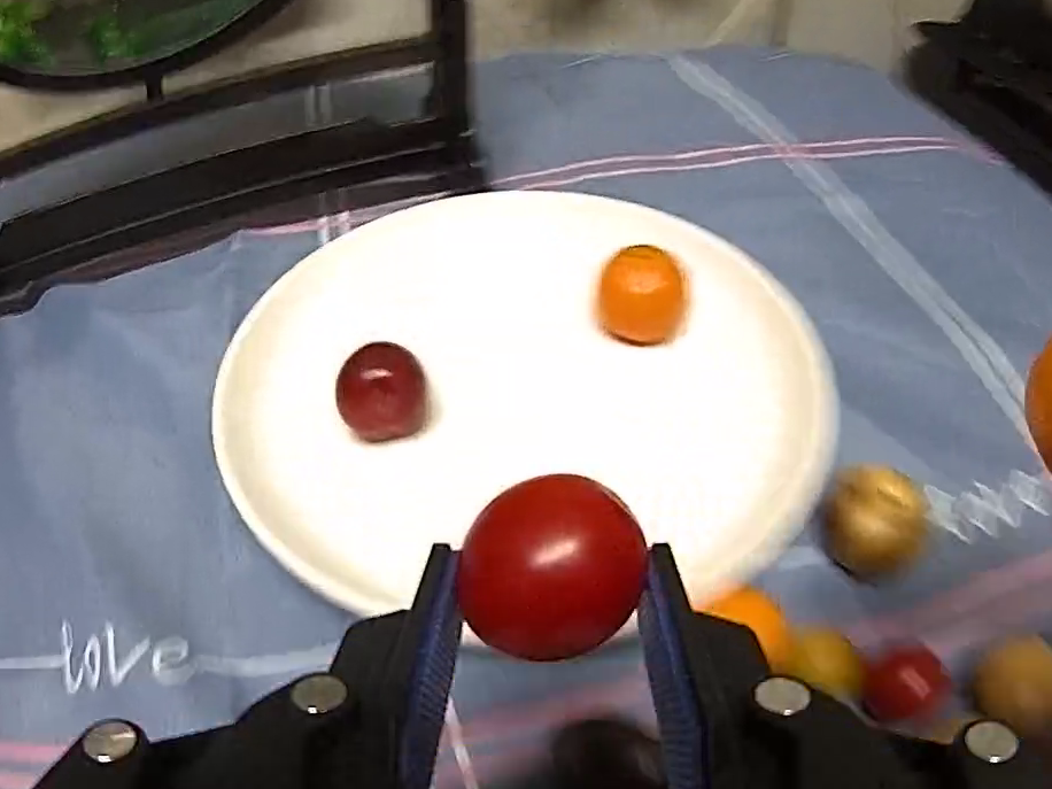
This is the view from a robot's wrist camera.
Judging by the image, how wide do you think the red tomato is, in centimetres? Round it. Digits only.

3

Which is the closer of the two, the tabletop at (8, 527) or the red tomato?

red tomato

